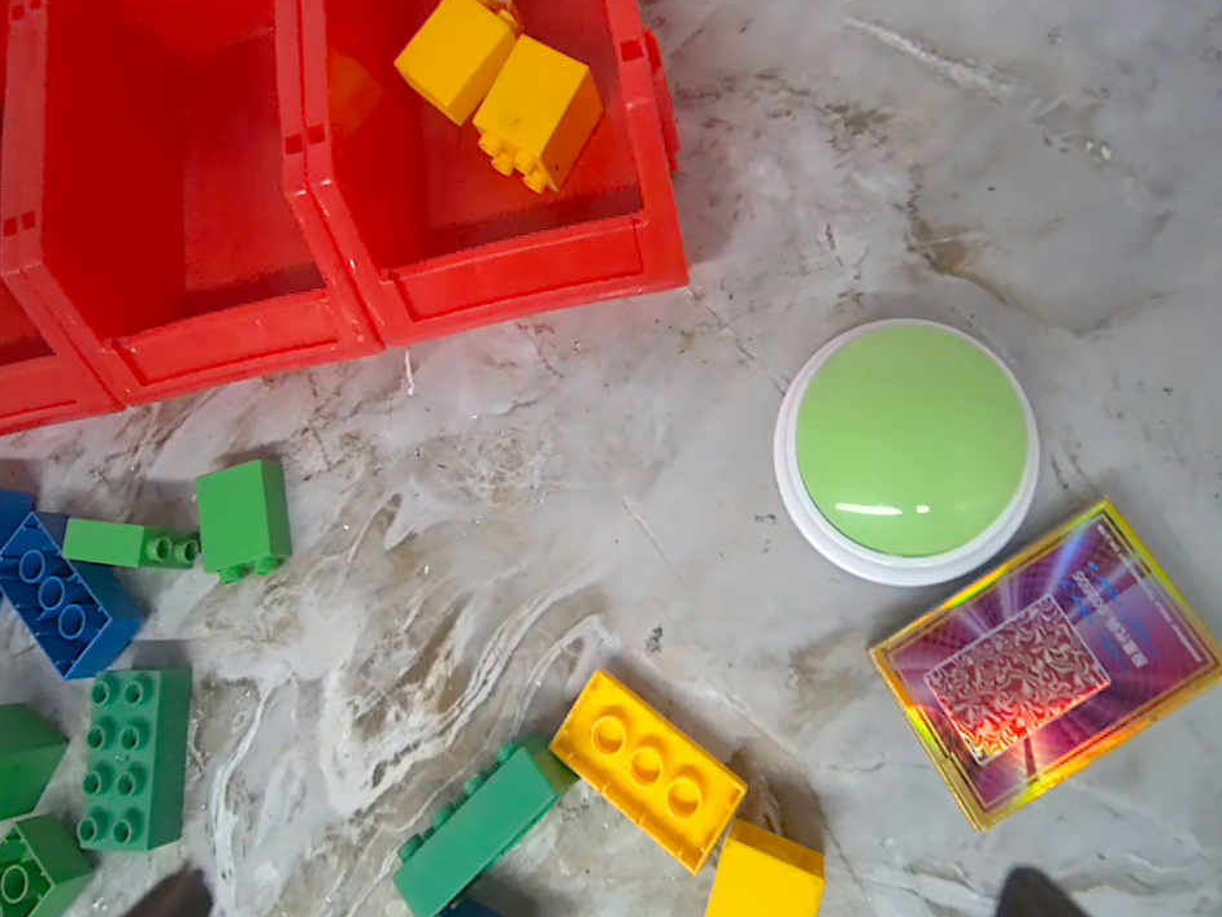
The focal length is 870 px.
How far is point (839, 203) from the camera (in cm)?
33.2
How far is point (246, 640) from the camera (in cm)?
36.4
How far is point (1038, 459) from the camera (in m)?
0.285
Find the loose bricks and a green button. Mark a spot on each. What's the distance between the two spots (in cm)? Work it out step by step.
Loose bricks: at (130, 756), depth ~ 34.7 cm
Green button: at (905, 440), depth ~ 27.9 cm
Gap across the image ~ 30.8 cm
Depth gap = 34.7 - 27.9 = 6.8 cm
Total distance = sqrt(gap across the image**2 + depth gap**2) = sqrt(30.8**2 + 6.8**2) = 31.5 cm
